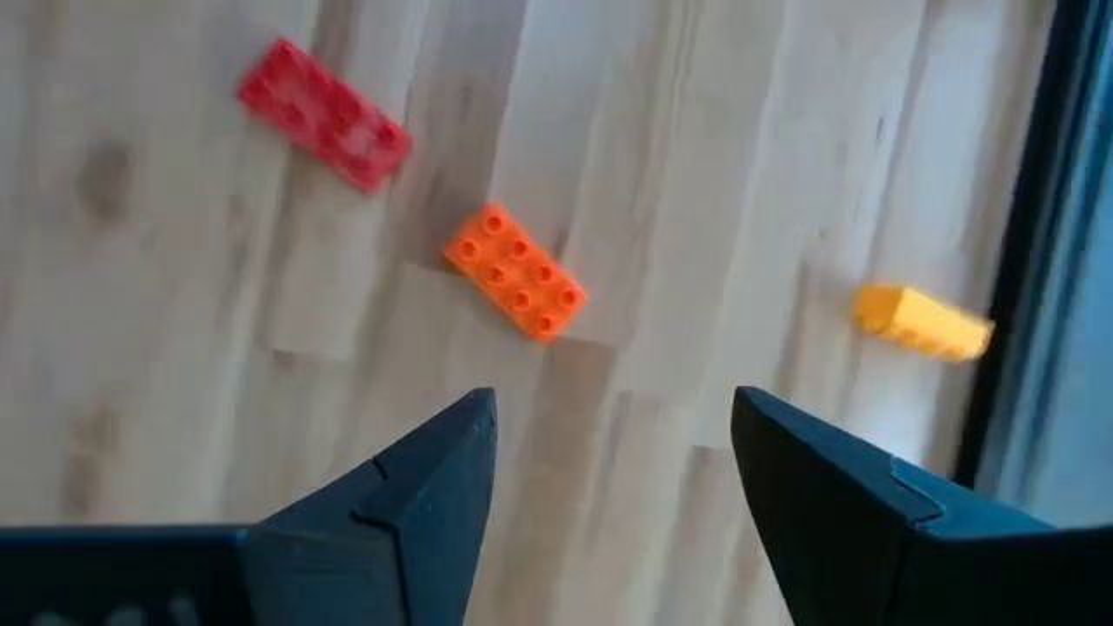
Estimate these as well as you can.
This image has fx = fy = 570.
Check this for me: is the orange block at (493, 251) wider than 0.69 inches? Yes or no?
yes

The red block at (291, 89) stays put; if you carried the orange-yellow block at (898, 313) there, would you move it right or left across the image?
left

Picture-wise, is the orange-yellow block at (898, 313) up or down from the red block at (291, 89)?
down

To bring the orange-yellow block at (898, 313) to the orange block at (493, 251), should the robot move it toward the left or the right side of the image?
left

